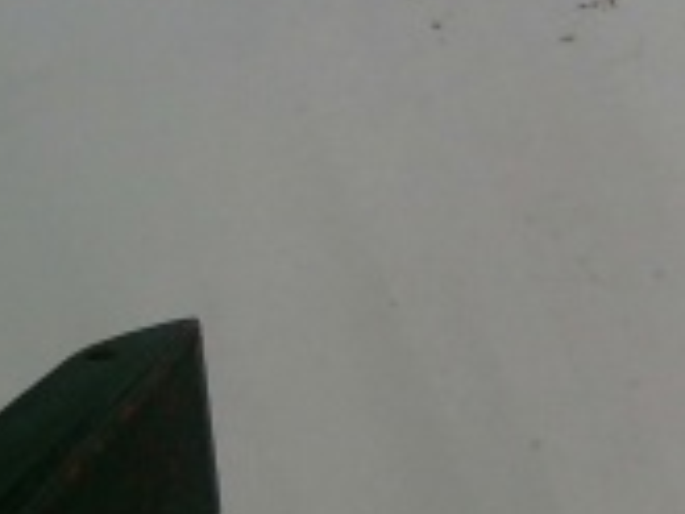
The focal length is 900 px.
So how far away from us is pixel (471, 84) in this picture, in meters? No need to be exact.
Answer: 0.28
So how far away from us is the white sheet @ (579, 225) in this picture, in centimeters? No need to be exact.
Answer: 27
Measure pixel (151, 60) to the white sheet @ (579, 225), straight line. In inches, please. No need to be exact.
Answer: 5
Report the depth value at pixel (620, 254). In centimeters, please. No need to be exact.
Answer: 27
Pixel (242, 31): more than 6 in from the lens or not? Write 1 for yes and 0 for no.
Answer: 1
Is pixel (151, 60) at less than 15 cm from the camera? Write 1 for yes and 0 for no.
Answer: 0
